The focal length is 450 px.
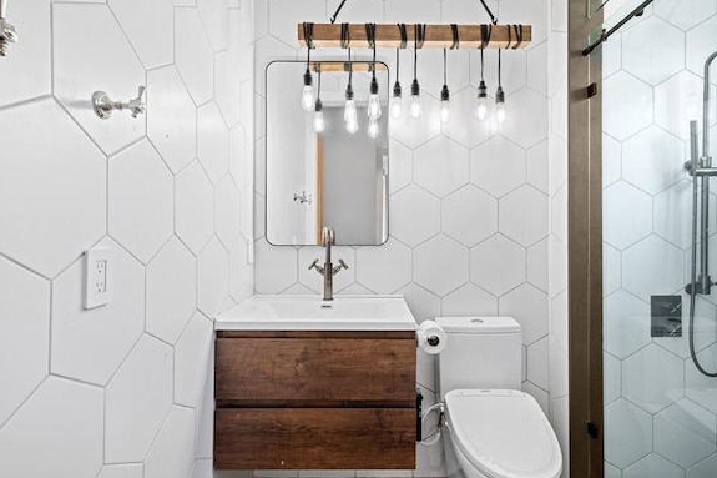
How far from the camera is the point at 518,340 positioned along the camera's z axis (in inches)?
72.9

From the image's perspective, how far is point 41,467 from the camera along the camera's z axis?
70 centimetres

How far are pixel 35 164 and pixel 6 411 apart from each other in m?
0.35

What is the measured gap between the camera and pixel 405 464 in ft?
4.66

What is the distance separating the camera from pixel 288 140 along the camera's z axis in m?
2.02

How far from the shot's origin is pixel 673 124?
1.29 meters

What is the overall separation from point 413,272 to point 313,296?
0.46 metres

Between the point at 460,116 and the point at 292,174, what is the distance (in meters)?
0.79

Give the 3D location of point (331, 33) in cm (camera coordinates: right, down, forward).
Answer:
(-11, -80, 177)

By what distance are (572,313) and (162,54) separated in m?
1.67

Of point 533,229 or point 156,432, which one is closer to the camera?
point 156,432

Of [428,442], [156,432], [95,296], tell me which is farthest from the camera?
[428,442]

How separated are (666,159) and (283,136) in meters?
1.45

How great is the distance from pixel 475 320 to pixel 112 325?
56.5 inches

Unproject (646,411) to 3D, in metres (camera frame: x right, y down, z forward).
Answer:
(0.94, 0.56, 1.46)

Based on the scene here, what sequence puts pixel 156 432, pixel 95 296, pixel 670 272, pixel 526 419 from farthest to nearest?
pixel 526 419 > pixel 670 272 > pixel 156 432 > pixel 95 296

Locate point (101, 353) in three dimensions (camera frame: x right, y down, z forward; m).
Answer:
(-0.47, 0.21, 0.86)

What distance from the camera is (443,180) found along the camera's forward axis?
201 centimetres

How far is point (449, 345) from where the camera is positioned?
1846 mm

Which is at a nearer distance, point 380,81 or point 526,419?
point 526,419

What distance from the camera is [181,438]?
47.9 inches

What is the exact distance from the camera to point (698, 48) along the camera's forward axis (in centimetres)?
118

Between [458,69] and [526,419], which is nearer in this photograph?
[526,419]
